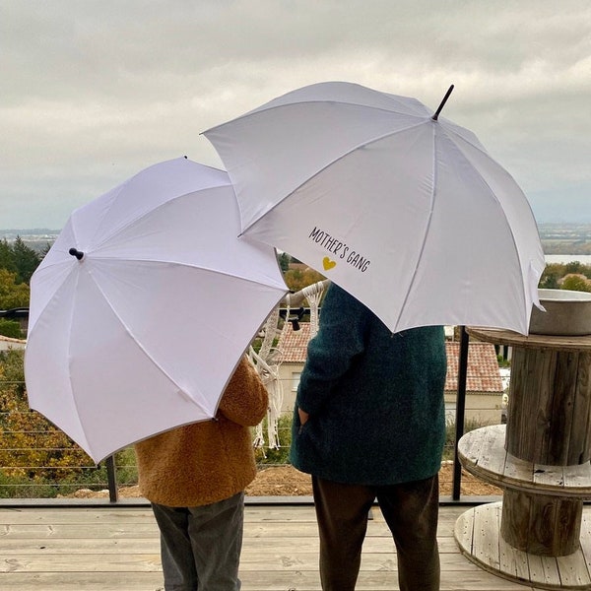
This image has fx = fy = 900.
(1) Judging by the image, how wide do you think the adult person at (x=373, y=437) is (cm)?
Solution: 50.3 cm
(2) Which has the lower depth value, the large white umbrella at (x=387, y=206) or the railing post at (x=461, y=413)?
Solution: the large white umbrella
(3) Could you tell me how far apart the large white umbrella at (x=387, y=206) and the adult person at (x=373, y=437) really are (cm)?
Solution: 81.7 cm
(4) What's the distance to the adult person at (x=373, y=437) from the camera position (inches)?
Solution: 116.7 in
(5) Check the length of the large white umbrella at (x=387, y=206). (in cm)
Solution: 103.3 cm
